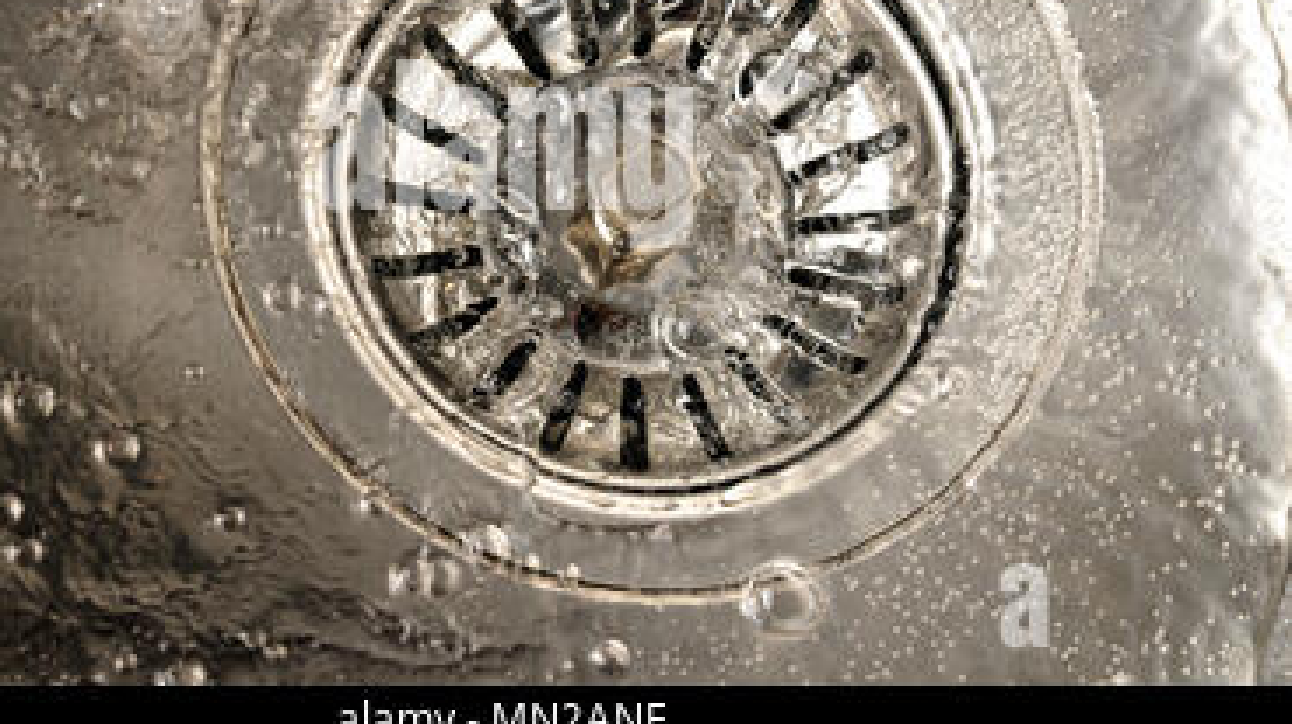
What distance is the chrome drain strainer seen at column 646, row 173 from the camera at (cm)? Use a full sentence. Measured from the camera, the chrome drain strainer seen at column 646, row 173 is 37.2 cm away.
